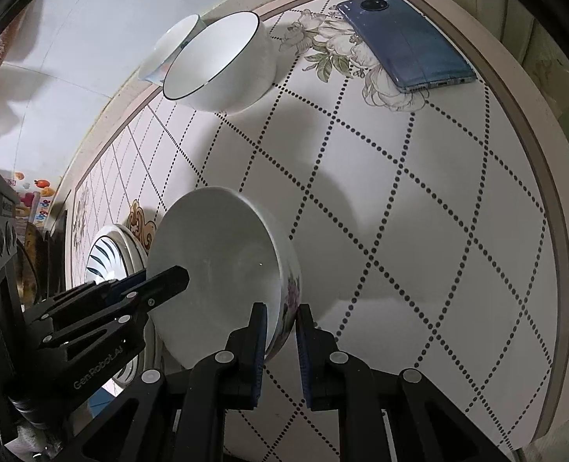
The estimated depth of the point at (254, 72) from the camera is 0.17 meters.
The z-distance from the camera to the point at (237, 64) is 0.15 meters.
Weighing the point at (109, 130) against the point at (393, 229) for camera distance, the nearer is the point at (393, 229).
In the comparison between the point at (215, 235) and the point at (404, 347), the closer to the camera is the point at (404, 347).
